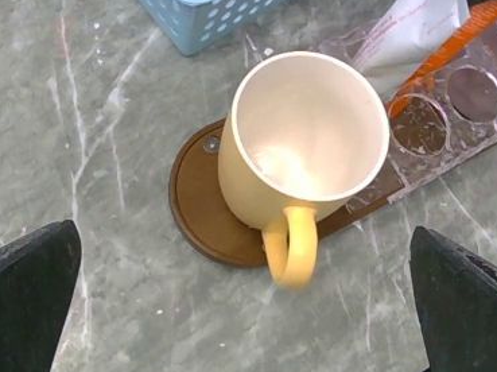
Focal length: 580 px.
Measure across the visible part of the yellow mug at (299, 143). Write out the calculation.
Real size ≈ 10.1 cm
Edge pixels: (248, 224), (349, 66)
Apparent size = sqrt((349 - 248)^2 + (224 - 66)^2) = 188 px
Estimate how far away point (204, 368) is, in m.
0.36
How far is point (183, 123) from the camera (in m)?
0.41
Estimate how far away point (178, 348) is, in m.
0.36
